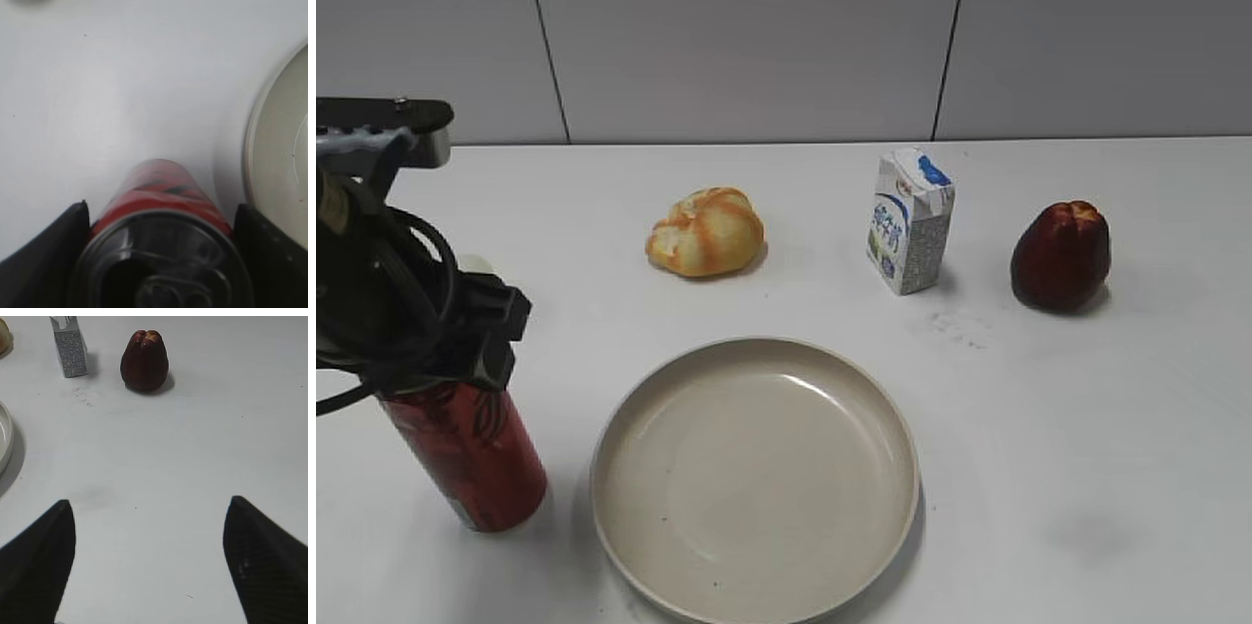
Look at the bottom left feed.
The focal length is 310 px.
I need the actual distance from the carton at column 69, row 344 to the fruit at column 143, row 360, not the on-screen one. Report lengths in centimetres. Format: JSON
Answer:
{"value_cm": 12.3}
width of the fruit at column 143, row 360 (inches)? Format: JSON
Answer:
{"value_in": 2.9}
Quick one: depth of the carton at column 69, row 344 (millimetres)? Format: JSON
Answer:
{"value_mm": 493}
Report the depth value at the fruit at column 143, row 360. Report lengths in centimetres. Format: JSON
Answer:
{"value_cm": 47.0}
